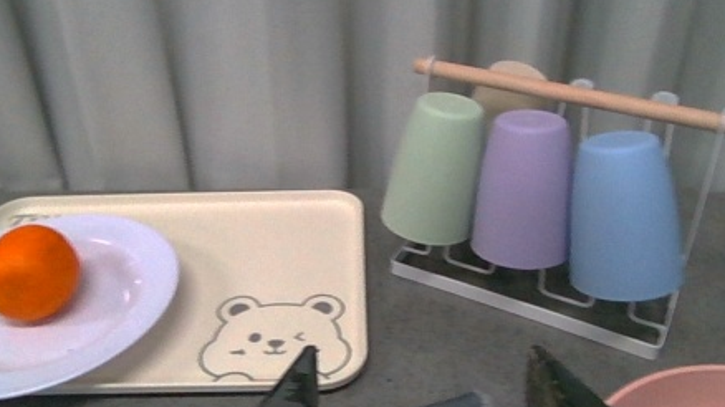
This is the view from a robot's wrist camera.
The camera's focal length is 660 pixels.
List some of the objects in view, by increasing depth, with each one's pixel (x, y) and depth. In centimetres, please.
blue cup: [626, 235], 45.8 cm
purple cup: [522, 207], 48.7 cm
green cup: [429, 199], 52.2 cm
beige cup: [495, 101], 53.8 cm

